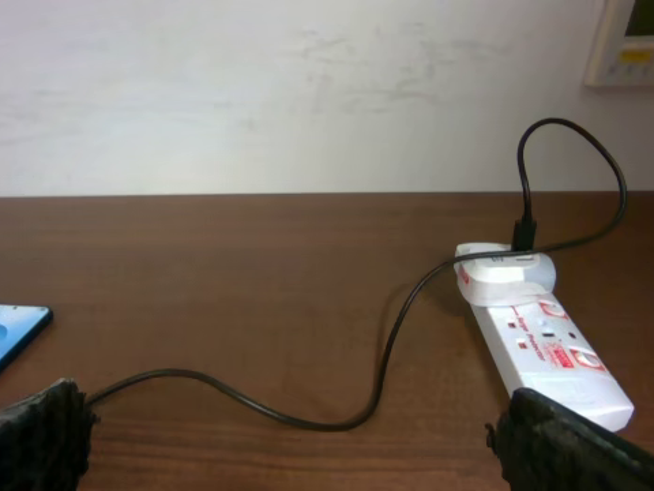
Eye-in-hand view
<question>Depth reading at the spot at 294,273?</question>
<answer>0.450 m</answer>
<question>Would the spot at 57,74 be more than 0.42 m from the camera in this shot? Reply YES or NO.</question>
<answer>YES</answer>
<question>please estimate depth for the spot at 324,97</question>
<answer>0.569 m</answer>
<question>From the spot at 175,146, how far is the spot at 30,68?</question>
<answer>0.202 m</answer>
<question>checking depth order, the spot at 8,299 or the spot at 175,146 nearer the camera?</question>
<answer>The spot at 8,299</answer>
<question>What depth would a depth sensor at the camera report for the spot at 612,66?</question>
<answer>0.560 m</answer>
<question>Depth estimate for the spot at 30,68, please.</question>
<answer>0.538 m</answer>
